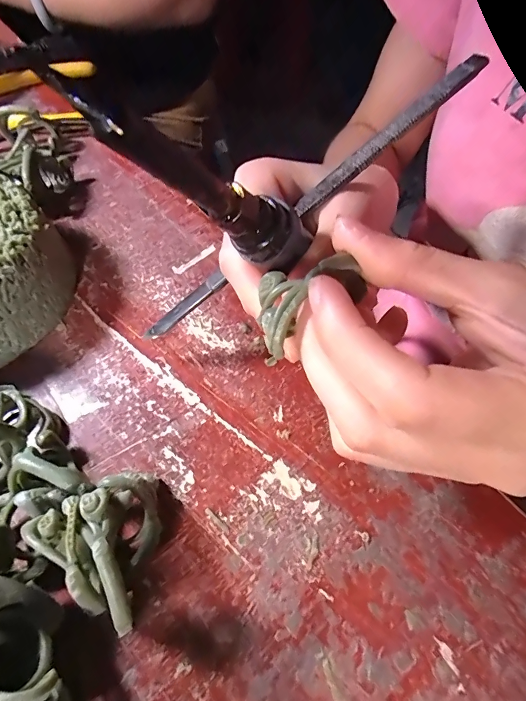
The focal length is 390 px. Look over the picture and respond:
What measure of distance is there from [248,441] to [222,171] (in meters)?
1.53

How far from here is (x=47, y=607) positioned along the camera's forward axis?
123 millimetres

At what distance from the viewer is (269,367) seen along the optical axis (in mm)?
187

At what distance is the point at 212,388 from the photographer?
0.592ft

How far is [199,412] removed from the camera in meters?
0.17

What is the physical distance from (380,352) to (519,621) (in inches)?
4.79

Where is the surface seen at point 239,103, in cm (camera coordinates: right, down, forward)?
(-9.2, -97.5, 152.7)

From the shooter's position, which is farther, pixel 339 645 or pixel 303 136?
pixel 303 136

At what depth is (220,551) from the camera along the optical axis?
14.6 centimetres

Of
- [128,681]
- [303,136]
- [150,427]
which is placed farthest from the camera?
[303,136]

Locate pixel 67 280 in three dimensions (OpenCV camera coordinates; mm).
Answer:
(-101, -36, 200)

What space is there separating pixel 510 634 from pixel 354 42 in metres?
1.88

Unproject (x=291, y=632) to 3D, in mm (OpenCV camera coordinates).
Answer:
(10, 97, 134)

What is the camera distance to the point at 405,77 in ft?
0.89

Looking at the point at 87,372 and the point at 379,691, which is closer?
the point at 379,691

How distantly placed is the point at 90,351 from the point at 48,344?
0.068 feet

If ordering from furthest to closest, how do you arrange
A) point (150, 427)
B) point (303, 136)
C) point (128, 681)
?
1. point (303, 136)
2. point (150, 427)
3. point (128, 681)

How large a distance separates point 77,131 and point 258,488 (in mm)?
273

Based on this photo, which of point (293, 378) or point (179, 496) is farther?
point (293, 378)

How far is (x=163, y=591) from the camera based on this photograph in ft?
0.46

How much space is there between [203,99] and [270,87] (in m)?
1.14

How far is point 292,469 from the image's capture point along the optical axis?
0.16 m

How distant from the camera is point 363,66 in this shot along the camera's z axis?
1576mm
